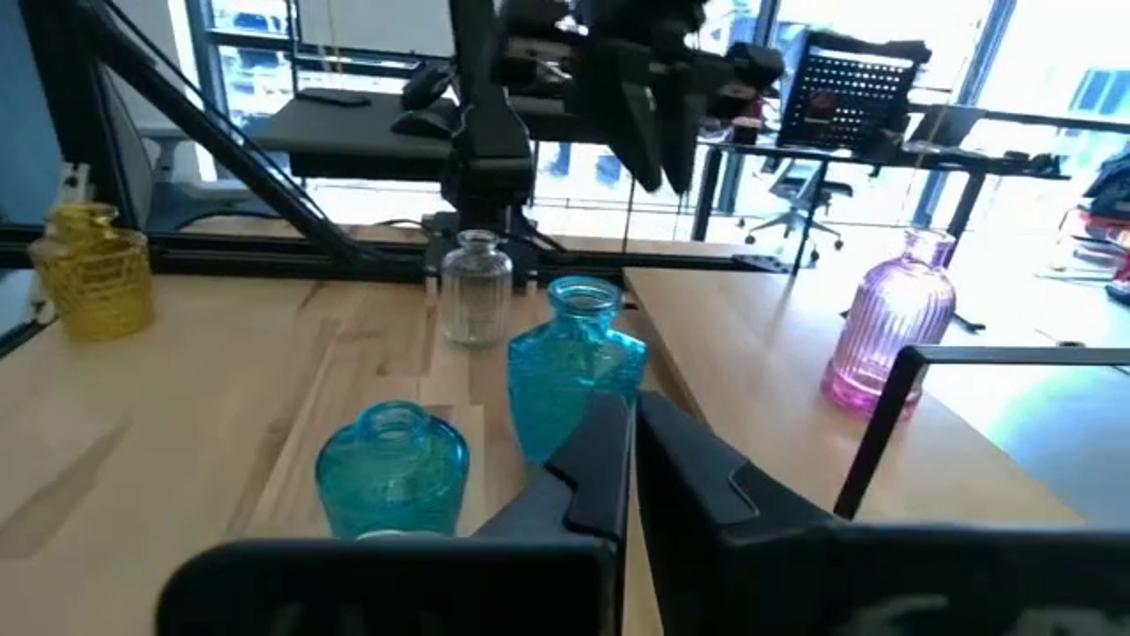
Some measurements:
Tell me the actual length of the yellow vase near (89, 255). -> About 108 millimeters.
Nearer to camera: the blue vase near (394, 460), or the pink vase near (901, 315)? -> The blue vase.
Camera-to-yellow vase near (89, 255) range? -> About 444 millimeters.
